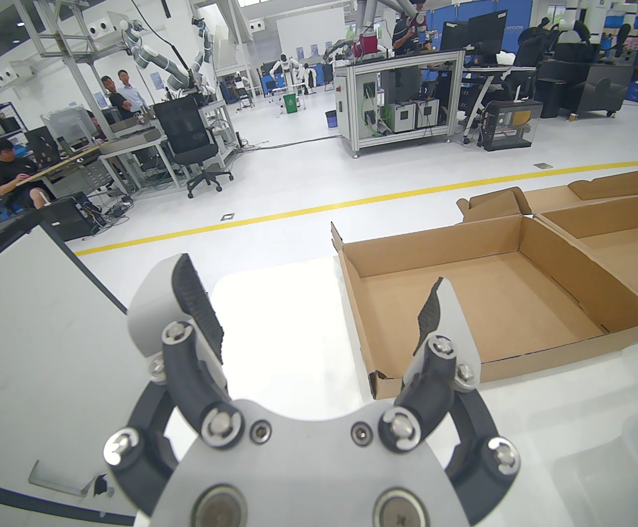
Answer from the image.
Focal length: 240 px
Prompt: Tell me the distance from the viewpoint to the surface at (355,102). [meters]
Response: 2.62 metres.

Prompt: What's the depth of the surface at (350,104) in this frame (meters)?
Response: 2.63 metres.

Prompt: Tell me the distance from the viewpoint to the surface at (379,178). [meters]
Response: 2.41 metres.

